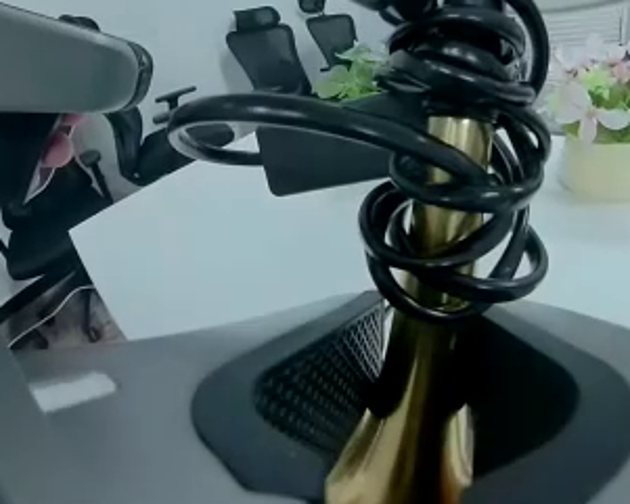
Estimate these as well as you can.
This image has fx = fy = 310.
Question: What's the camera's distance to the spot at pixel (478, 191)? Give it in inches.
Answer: 2.6 in

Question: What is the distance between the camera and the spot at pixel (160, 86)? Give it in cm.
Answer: 174.3 cm

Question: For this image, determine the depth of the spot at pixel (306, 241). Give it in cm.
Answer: 38.2 cm

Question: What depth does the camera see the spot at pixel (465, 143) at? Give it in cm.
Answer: 6.8 cm

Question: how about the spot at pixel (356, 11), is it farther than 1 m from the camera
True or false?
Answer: true

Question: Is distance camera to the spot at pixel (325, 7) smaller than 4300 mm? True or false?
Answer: true

